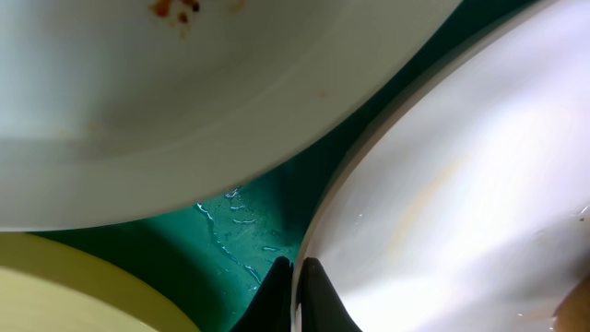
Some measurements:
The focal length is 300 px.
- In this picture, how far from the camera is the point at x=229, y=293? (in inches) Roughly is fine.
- It's 4 inches away.
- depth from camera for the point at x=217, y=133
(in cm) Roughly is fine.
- 7 centimeters or so.
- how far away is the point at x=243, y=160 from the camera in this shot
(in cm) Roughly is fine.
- 6 centimeters or so.
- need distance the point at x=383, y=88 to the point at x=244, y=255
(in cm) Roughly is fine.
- It's about 7 centimeters.
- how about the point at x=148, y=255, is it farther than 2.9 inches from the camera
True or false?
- true
